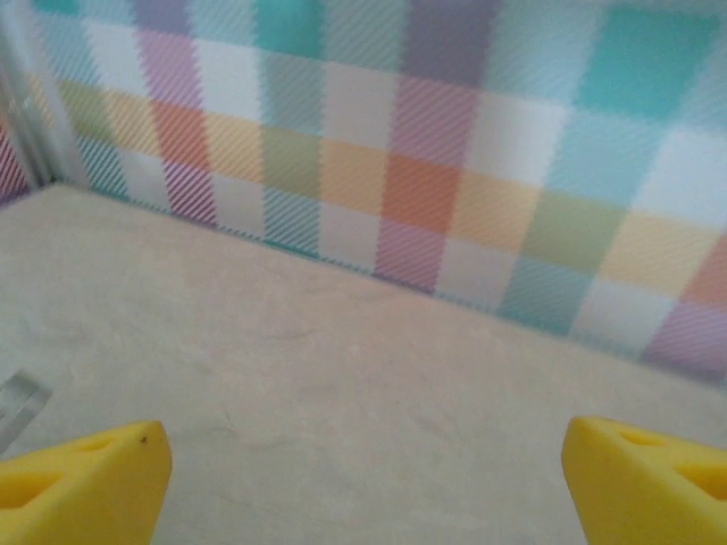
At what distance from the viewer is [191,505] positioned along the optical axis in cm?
35.6

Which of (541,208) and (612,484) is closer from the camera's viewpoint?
(612,484)

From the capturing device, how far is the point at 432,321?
54.4cm

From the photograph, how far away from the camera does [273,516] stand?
0.355 m

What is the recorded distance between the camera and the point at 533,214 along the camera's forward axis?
1.638 ft

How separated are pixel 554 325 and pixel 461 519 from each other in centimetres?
29.4

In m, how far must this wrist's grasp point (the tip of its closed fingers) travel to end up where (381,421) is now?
0.354

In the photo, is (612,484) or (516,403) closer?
(612,484)

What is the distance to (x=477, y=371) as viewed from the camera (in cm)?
48.7

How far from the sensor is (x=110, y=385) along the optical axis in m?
0.441

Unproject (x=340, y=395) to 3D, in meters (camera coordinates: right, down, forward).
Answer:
(-0.018, 0.123, 0.450)

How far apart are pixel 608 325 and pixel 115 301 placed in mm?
596

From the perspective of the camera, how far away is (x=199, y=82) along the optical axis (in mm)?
570

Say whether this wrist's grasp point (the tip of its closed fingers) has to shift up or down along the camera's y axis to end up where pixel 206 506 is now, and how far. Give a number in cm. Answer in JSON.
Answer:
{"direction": "down", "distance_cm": 15.3}

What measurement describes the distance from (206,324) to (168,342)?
0.148ft

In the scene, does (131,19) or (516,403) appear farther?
(131,19)

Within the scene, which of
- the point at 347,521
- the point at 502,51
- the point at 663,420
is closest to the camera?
the point at 347,521

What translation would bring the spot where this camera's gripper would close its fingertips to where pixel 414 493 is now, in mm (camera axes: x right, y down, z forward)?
(46, 151, 285)

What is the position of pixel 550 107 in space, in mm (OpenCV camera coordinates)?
(189, -164, 435)

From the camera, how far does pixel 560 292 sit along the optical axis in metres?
0.538

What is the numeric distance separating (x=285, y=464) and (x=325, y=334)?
0.530 feet

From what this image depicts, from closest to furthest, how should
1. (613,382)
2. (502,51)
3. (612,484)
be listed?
(612,484) < (502,51) < (613,382)

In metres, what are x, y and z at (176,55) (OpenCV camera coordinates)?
(-0.230, -0.278, 0.561)

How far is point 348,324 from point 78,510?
1.529ft

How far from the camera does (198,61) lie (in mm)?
554

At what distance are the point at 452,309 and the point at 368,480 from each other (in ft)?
0.823

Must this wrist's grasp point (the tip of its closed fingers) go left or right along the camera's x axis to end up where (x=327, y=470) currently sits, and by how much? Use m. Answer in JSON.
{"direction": "left", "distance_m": 0.028}
